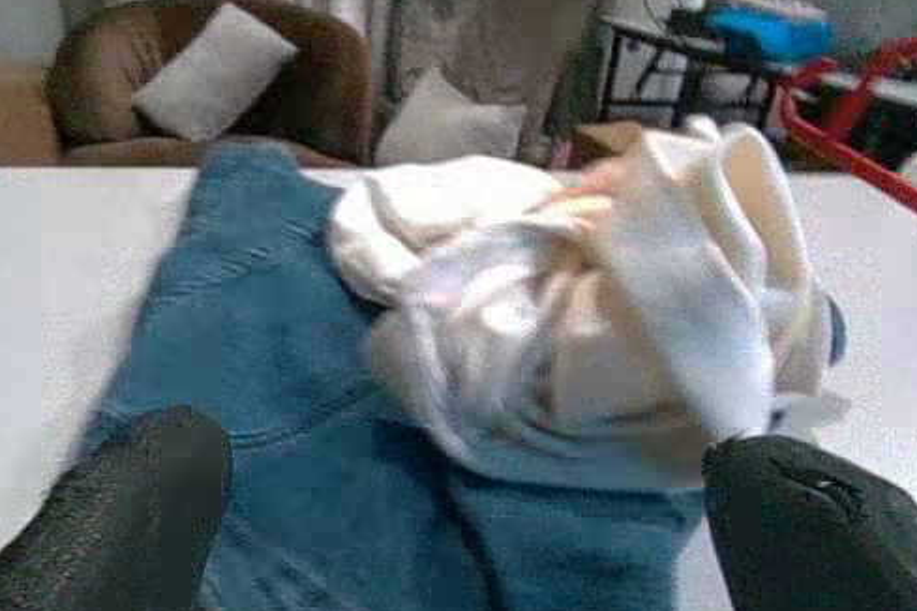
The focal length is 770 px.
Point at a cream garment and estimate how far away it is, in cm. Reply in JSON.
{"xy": [578, 336], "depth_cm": 21.5}
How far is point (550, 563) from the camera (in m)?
0.203
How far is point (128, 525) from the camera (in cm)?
7.0
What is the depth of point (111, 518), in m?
0.069
